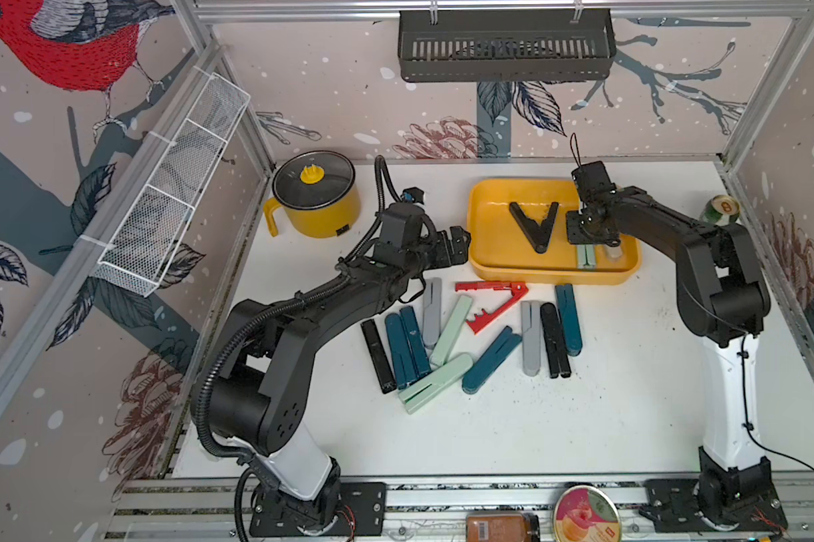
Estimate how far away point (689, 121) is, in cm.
120.0
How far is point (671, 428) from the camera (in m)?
0.826
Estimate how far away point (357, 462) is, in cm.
80.0
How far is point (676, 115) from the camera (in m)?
1.180
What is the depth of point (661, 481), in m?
0.764
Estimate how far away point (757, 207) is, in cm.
117.7
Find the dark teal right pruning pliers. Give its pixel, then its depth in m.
(567, 306), 0.951 m
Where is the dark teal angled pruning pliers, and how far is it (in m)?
(506, 340), 0.910 m
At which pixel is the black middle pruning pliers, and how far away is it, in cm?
(557, 358), 88.7 cm
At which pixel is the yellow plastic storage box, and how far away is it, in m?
(499, 252), 1.054 m
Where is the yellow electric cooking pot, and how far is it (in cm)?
(317, 191), 101.8 cm
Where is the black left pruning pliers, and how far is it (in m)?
(374, 341), 0.900 m
